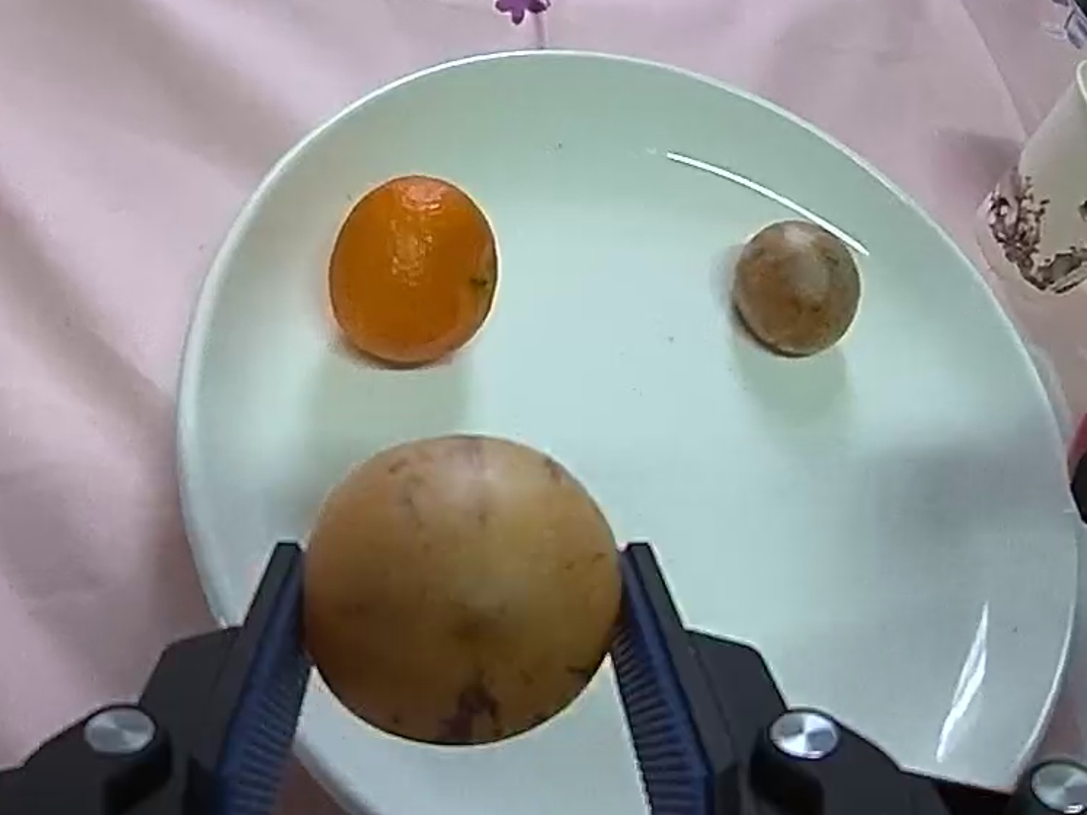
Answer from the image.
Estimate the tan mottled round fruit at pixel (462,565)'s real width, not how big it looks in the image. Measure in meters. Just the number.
0.039
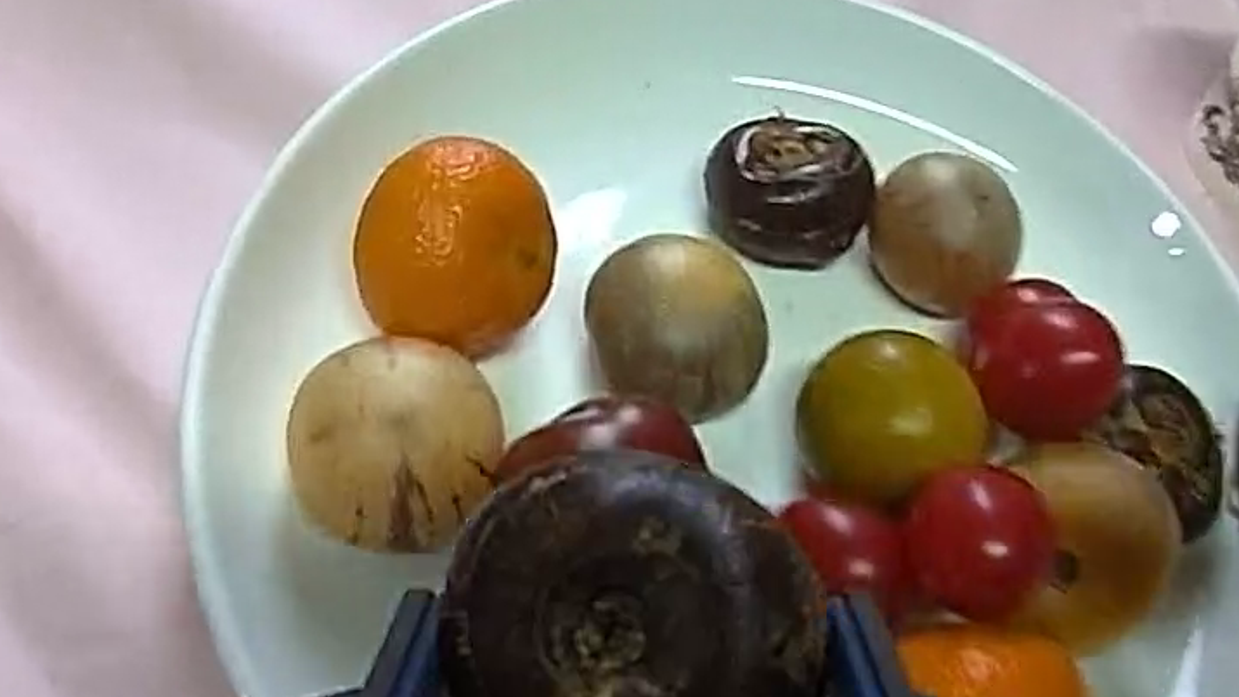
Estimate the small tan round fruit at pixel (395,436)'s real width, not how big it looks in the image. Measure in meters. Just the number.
0.040
